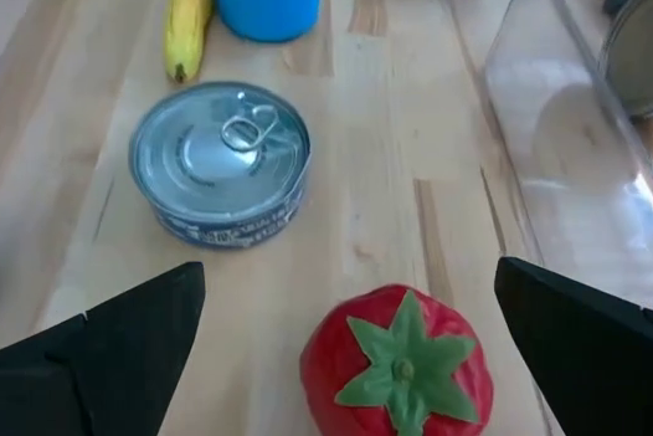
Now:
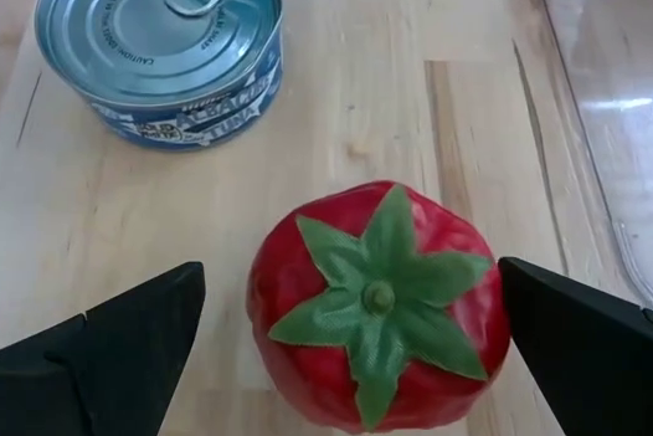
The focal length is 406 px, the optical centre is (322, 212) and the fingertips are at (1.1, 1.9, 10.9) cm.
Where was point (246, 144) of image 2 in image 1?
[278, 246]
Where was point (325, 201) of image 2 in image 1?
[359, 302]
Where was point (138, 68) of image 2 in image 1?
[202, 190]
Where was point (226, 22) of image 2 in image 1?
[268, 156]
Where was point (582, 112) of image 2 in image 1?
[534, 224]
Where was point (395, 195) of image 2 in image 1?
[409, 297]
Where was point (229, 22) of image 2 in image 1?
[270, 156]
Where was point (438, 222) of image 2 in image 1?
[437, 314]
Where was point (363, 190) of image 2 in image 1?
[385, 293]
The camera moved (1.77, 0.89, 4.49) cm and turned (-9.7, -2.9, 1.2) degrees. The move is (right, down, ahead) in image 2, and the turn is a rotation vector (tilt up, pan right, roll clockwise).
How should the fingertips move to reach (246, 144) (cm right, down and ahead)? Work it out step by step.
In image 1: (278, 246)
Lens distortion: small
Corrected for the turn = (278, 246) rotated by (9.7, 2.9, -1.2) degrees = (299, 178)
Shift in x = 299 - 246 = 53 px
Pixels from centre = 299 - 322 = -23 px
Depth = (focal length × move right - pixels from centre × move ahead) / shift = (406 × 1.77 - (-23) × 4.49) / 53 = (718.62 - (-103.27)) / 53 = 821.89 / 53 = 15.5 cm
Right of the camera = (x - centre x) × depth / focal length = (246 - 322) × 15.5 / 406 = -2.9 cm
Down from the camera = (y - centre y) × depth / focal length = (144 - 212) × 15.5 / 406 = -2.6 cm
From the fingertips = (right, down, depth) - fingertips = (-2.9, -2.6, 15.5) - (1.1, 1.9, 10.9) = (-4.0, -4.5, 4.6) cm
Is that point where the fingertips would close? no
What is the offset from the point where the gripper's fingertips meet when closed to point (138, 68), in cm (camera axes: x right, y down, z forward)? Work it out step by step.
In image 1: (202, 190)
Lens distortion: small
Corrected for the turn = (202, 190) rotated by (9.7, 2.9, -1.2) degrees = (220, 123)
Shift in x = 220 - 138 = 82 px
Pixels from centre = 220 - 322 = -102 px
Depth = (focal length × move right - pixels from centre × move ahead) / shift = (406 × 1.77 - (-102) × 4.49) / 82 = (718.62 - (-457.98)) / 82 = 1176.6 / 82 = 14.3 cm
Right of the camera = (x - centre x) × depth / focal length = (138 - 322) × 14.3 / 406 = -6.5 cm
Down from the camera = (y - centre y) × depth / focal length = (68 - 212) × 14.3 / 406 = -5.1 cm
From the fingertips = (right, down, depth) - fingertips = (-6.5, -5.1, 14.3) - (1.1, 1.9, 10.9) = (-7.6, -7.0, 3.4) cm
Is that point where the fingertips would close? no
